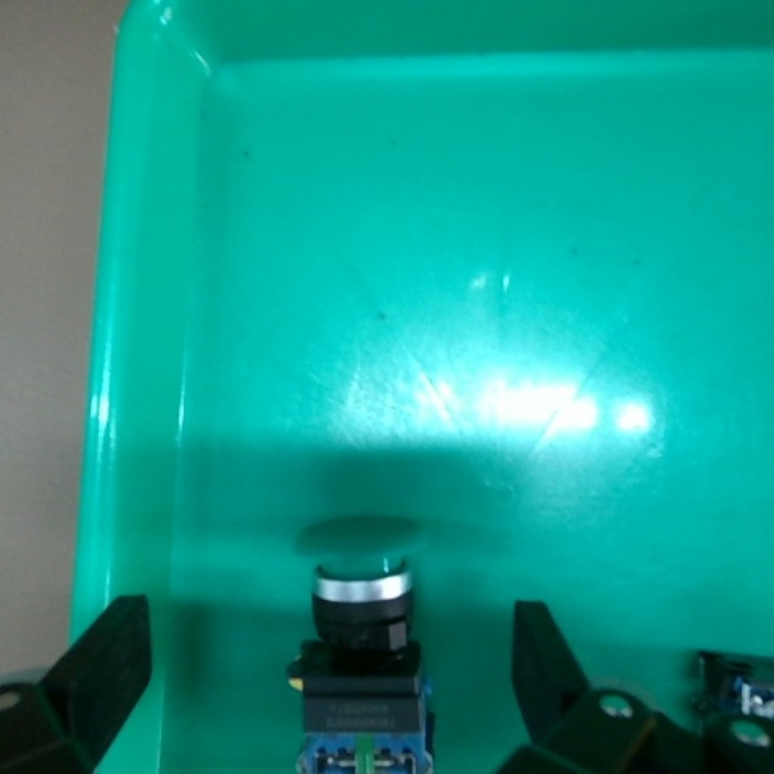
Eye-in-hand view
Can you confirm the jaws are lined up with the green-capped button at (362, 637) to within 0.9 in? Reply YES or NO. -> YES
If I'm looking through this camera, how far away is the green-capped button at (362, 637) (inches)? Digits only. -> 6.6
